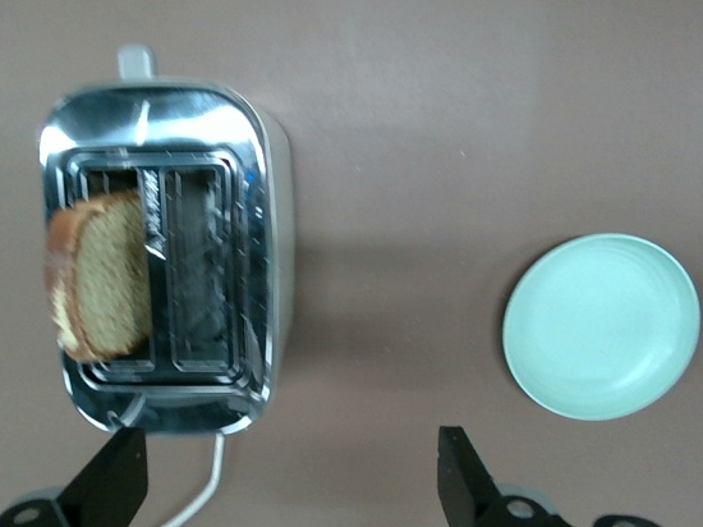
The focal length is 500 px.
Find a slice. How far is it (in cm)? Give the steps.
Pixel: (97, 283)
Opposite edges: (89, 201), (104, 360)
Size in pixels = √((104 − 89)² + (360 − 201)²) = 160 px
Real size ≈ 10.2 cm
Distance from the camera = focal length × real size / size in pixels = 500 × 10.2 / 160 = 31.9 cm
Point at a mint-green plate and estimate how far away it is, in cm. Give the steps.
Pixel: (600, 326)
Opposite edges: (504, 326), (698, 326)
Size in pixels = 698 − 504 = 194 px
Real size ≈ 19.9 cm
Distance from the camera = focal length × real size / size in pixels = 500 × 19.9 / 194 = 51.3 cm
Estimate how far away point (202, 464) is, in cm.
56.0
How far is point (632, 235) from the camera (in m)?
0.509
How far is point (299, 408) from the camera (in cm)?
54.8
